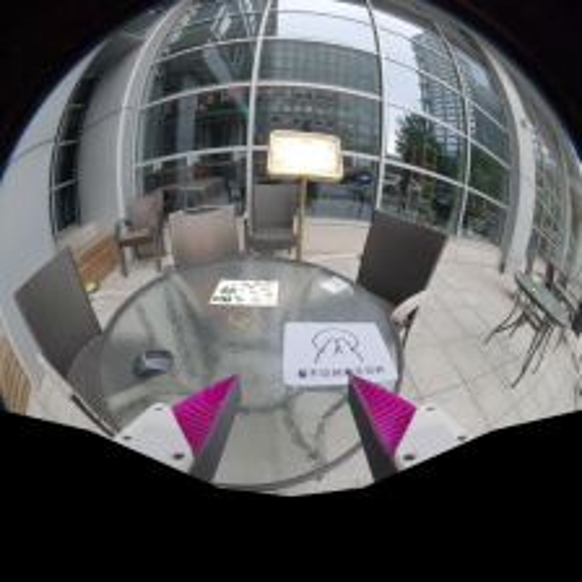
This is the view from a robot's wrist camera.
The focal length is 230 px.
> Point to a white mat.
341,354
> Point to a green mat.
green mat not visible
